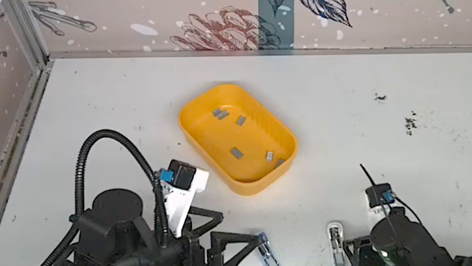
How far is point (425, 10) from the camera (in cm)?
120.4
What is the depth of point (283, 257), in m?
0.902
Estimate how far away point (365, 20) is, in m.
1.223
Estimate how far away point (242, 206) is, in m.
0.976
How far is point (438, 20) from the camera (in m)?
1.217
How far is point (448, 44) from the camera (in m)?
1.275
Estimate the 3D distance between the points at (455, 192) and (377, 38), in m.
0.428
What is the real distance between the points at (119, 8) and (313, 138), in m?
0.545
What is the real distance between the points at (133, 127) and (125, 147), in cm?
48.7
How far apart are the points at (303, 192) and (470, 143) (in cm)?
38.0
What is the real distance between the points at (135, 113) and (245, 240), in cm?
55.9
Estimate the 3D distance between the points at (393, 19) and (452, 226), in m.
0.512
